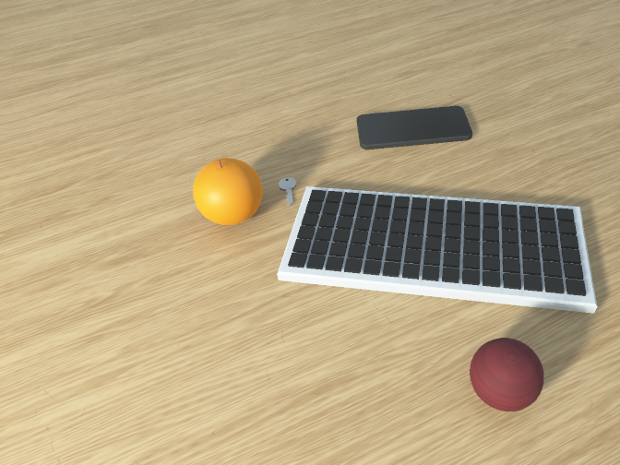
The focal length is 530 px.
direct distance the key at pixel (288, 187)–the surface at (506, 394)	35 cm
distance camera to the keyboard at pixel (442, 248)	52 cm
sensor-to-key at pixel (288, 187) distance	63 cm
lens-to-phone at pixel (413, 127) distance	67 cm
